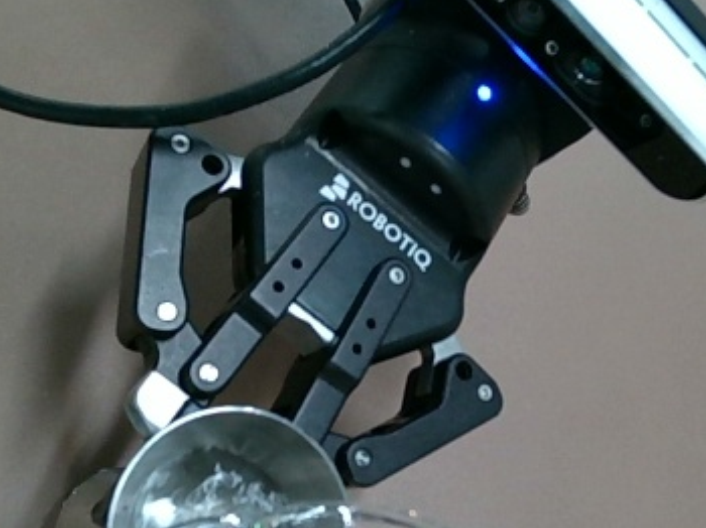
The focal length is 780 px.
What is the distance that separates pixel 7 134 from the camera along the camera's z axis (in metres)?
0.307

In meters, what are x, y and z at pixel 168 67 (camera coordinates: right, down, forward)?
(-0.079, -0.084, 0.348)

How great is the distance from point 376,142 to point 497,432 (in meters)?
0.147

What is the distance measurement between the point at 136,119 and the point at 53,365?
97 millimetres

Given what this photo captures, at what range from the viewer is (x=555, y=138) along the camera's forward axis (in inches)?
10.49

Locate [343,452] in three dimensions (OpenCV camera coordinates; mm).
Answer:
(-3, 56, 229)

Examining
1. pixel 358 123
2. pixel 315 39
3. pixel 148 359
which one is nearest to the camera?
pixel 148 359

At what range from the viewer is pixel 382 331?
0.236 meters

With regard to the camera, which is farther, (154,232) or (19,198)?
(19,198)

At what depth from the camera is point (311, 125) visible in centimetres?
24.9

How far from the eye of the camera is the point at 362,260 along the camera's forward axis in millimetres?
243

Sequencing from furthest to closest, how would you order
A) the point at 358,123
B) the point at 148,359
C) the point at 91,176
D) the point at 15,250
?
1. the point at 91,176
2. the point at 15,250
3. the point at 358,123
4. the point at 148,359

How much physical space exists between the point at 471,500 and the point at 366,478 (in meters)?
0.094

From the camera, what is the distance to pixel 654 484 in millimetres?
342

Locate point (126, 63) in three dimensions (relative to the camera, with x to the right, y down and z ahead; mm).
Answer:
(-95, -84, 342)

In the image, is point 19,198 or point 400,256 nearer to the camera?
point 400,256

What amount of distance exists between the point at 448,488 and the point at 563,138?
142 millimetres

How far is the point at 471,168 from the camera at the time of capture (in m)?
0.241

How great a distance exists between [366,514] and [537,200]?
271 mm

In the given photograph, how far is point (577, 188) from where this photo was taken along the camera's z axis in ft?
1.336

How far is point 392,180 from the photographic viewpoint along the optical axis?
250mm

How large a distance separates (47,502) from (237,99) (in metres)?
0.145

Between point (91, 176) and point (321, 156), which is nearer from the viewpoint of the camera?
point (321, 156)
